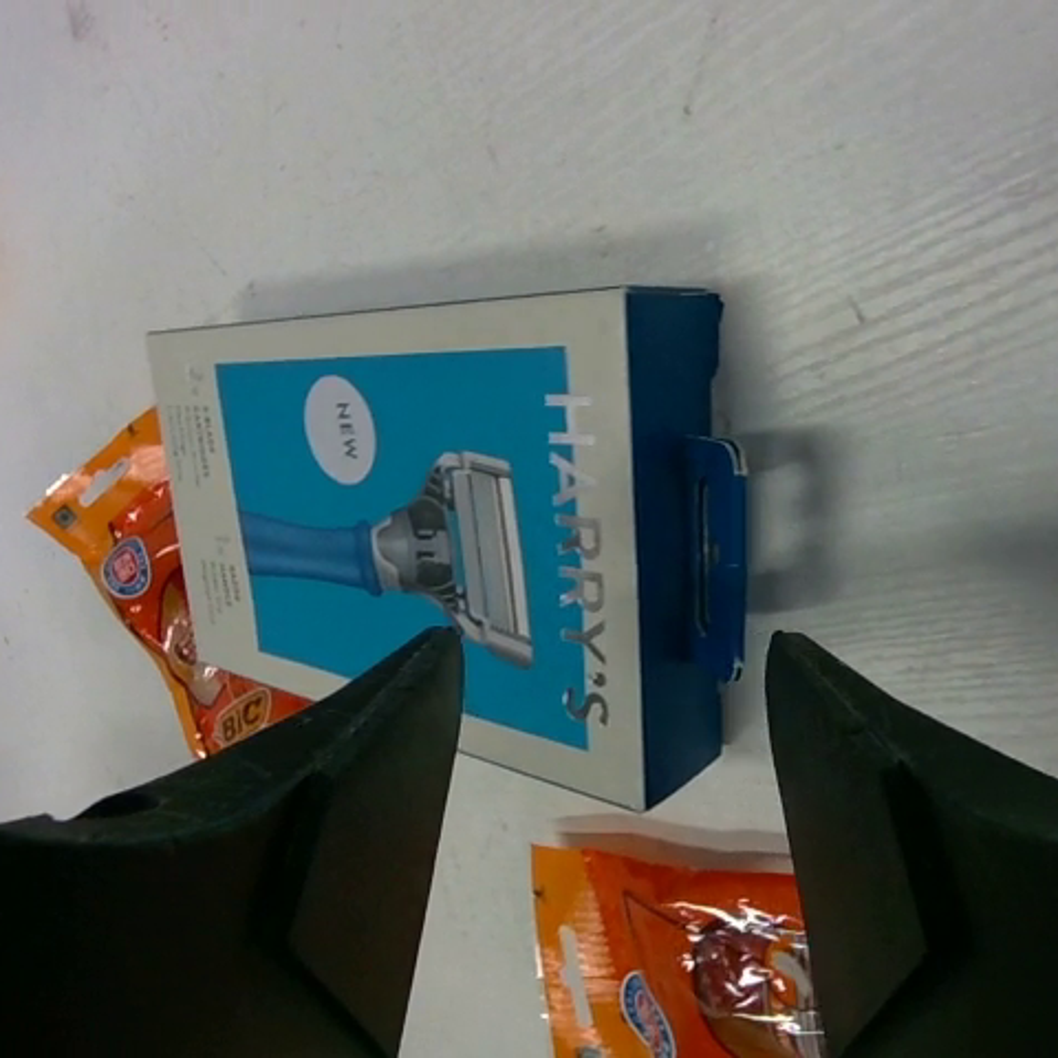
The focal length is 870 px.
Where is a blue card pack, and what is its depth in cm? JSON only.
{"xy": [503, 472], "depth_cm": 19.3}
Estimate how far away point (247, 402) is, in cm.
24.5
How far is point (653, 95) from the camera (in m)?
0.189
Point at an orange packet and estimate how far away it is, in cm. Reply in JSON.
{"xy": [106, 512], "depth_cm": 33.9}
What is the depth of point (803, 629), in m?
0.195
